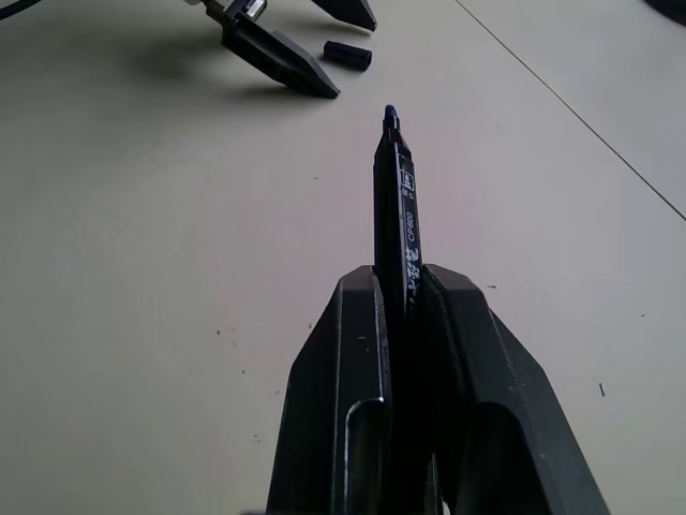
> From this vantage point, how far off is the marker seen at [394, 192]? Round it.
10cm
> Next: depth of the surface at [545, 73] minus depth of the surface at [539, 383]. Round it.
25cm
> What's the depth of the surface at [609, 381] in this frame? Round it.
19cm
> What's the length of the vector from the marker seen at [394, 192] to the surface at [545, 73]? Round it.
28cm
